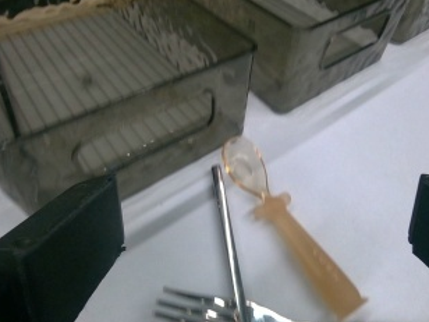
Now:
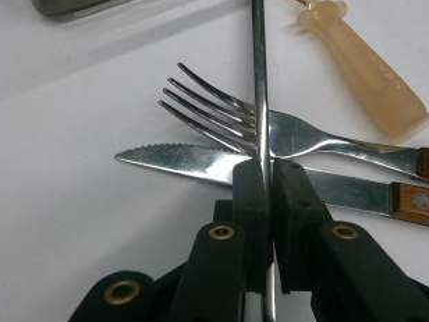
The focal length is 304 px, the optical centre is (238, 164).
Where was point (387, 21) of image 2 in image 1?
[324, 196]
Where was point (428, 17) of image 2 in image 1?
[353, 188]
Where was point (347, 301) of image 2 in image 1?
on the gripper
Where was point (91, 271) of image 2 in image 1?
out of view
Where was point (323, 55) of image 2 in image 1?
[277, 237]
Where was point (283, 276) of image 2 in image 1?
out of view
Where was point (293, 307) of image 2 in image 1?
out of view
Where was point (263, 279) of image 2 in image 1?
out of view
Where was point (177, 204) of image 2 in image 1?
out of view
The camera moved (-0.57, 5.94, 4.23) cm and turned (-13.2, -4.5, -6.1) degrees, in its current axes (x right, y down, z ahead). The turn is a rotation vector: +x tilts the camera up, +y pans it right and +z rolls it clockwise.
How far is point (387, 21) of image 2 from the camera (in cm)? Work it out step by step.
In image 1: (324, 196)
Lens distortion: small
With the camera's turn undone = (324, 196) rotated by (13.2, 4.5, 6.1) degrees = (350, 136)
Disparity in y = 136 - 21 = 115 px
Pixels from centre = 136 - 164 = -28 px
Depth = (focal length × move down - pixels from centre × move ahead) / disparity = (304 × 5.94 - (-28) × 4.23) / 115 = (1805.76 - (-118.44)) / 115 = 1924.2 / 115 = 16.7 cm
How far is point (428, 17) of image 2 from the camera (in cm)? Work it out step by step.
In image 1: (353, 188)
Lens distortion: small
With the camera's turn undone = (353, 188) rotated by (13.2, 4.5, 6.1) degrees = (382, 131)
Disparity in y = 131 - 17 = 114 px
Pixels from centre = 131 - 164 = -33 px
Depth = (focal length × move down - pixels from centre × move ahead) / disparity = (304 × 5.94 - (-33) × 4.23) / 114 = (1805.76 - (-139.59)) / 114 = 1945.35 / 114 = 17.1 cm
